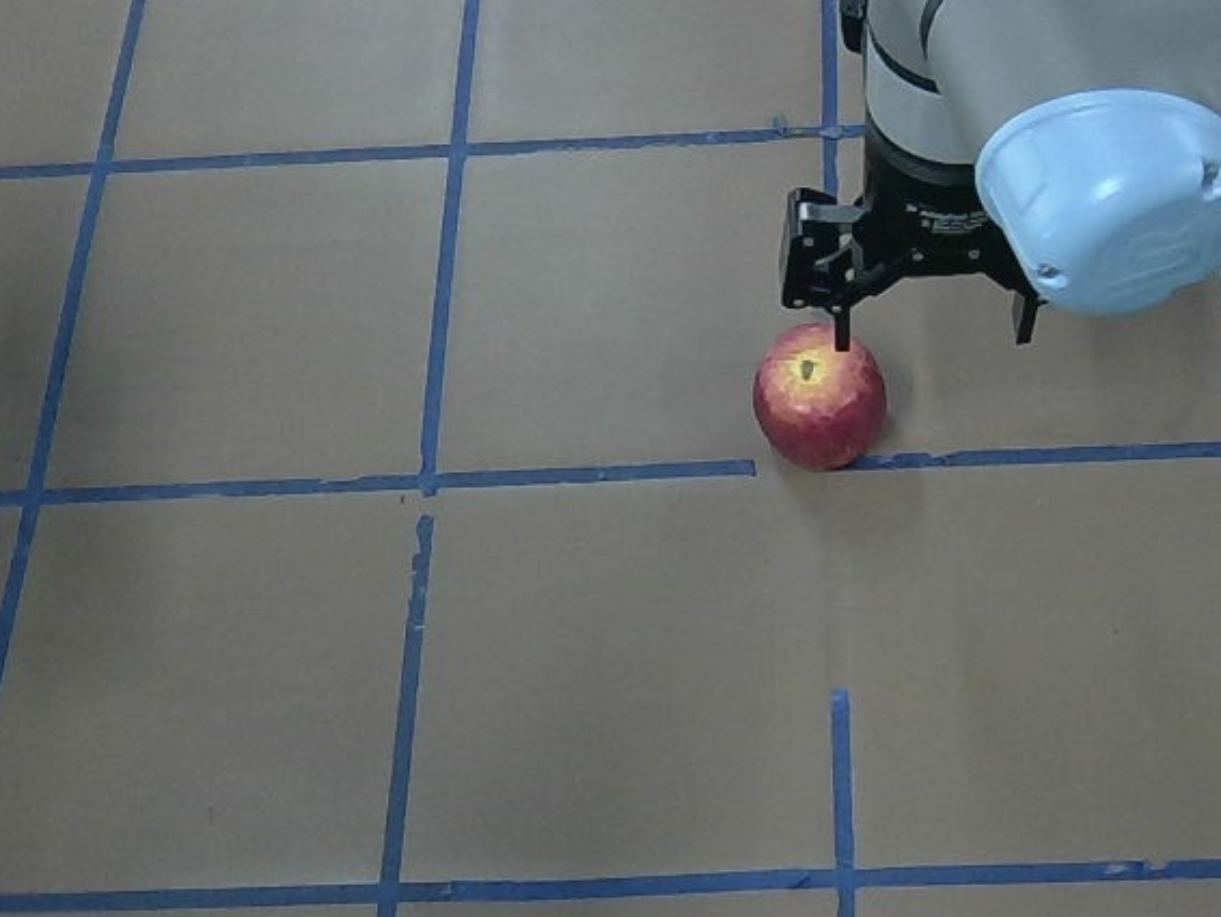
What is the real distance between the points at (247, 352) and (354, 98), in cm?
20.1
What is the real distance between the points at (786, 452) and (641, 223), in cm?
19.2
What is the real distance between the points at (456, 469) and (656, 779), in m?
0.229
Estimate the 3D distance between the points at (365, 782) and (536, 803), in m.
0.098
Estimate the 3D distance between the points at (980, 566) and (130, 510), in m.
0.506
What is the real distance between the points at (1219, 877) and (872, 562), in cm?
25.1
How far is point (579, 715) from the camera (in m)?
0.830
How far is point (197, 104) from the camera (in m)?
1.029
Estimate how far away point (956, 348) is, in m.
0.909
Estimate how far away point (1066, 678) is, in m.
0.828
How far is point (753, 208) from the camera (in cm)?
96.1
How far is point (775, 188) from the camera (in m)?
0.967
